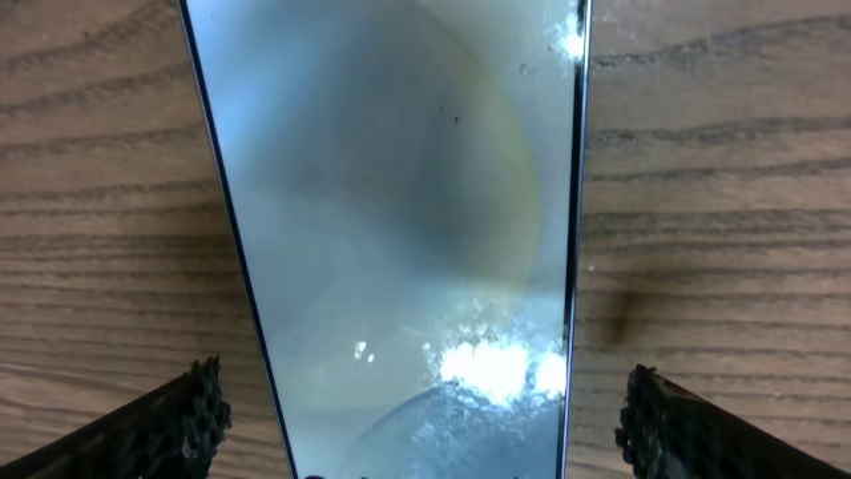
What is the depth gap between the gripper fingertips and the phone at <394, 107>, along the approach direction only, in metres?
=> 0.015 m
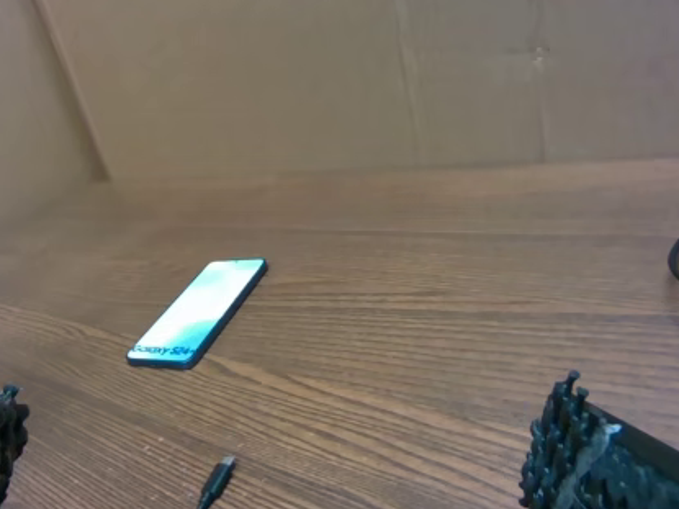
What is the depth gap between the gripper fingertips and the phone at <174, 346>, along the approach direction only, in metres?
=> 0.302 m
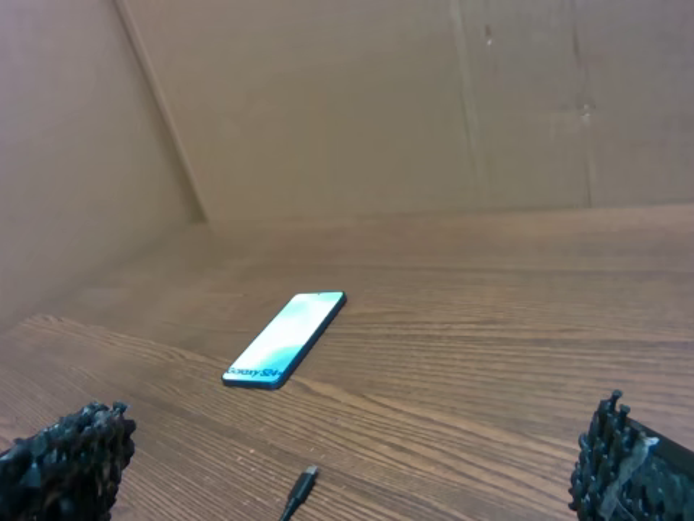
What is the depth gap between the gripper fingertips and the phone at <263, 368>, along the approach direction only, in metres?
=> 0.302 m
